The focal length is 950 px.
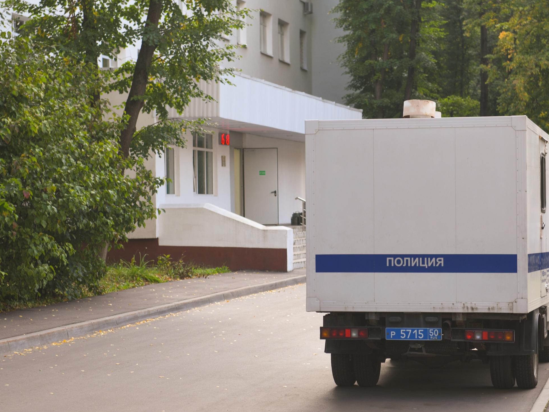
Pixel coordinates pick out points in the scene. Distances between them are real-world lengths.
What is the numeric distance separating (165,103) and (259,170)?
52.5 ft

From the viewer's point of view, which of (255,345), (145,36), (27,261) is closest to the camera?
(255,345)

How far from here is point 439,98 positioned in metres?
50.7

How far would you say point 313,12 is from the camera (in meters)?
49.1

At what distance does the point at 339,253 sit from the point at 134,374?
115 inches

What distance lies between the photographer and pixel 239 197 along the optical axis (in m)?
36.7

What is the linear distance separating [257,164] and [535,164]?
90.2ft

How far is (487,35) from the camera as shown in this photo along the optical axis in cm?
5263

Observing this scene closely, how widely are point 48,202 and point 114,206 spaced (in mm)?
1905

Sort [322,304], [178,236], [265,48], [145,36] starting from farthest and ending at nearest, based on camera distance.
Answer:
[265,48] > [178,236] > [145,36] > [322,304]

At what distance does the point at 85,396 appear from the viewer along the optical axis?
8.96 metres

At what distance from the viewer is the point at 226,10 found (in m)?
20.0

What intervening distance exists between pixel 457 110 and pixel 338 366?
42626 mm

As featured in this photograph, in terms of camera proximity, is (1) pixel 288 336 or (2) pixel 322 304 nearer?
(2) pixel 322 304

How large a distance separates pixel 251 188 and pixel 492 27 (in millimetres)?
12513

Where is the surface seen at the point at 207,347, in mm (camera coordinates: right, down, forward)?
(-864, 1833, 12261)

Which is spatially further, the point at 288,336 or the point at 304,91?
the point at 304,91

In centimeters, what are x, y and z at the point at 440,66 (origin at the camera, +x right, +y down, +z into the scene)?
(881, -741, 5027)

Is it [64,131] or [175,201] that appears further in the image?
[175,201]

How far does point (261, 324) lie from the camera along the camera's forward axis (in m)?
14.6

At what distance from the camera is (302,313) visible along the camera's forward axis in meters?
16.1

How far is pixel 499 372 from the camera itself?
29.4 ft

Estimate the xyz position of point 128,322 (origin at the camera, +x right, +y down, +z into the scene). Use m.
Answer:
(-2.31, 1.84, 14.90)
